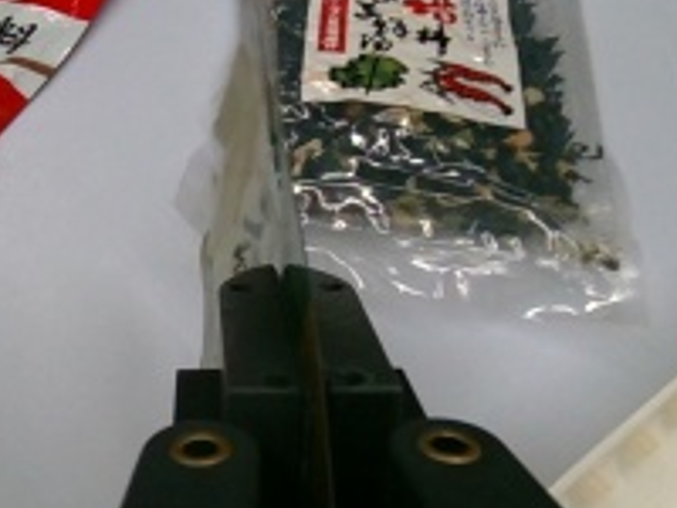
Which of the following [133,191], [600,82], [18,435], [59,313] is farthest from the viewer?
[600,82]

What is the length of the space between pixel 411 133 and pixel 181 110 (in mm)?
113

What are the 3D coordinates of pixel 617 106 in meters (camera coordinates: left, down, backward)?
(-0.135, -0.072, -0.391)

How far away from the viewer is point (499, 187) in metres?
0.32

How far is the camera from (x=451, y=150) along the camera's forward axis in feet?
1.06

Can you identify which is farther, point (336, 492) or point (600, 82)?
point (600, 82)

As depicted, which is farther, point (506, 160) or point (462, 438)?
point (506, 160)

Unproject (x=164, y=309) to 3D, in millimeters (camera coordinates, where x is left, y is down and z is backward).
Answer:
(72, 23, -295)

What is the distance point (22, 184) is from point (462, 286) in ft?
0.65

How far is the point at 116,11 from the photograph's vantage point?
389 mm

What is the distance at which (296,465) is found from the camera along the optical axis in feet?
0.26

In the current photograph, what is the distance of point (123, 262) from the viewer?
305 mm

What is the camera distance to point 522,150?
33.4 centimetres

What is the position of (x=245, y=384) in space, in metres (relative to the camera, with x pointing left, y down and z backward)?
(0.010, 0.014, -0.077)

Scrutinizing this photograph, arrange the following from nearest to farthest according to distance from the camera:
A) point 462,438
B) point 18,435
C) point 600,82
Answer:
point 462,438, point 18,435, point 600,82

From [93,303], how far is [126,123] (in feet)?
0.33

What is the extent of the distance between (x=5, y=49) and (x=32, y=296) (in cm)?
14.6

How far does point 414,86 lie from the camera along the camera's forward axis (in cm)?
34.0

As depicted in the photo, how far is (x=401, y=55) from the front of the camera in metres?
0.35

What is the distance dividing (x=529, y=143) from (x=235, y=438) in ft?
0.95

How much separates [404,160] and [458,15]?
10.3 centimetres

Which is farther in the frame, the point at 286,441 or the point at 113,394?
the point at 113,394

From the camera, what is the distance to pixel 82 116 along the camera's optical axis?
34.6 centimetres
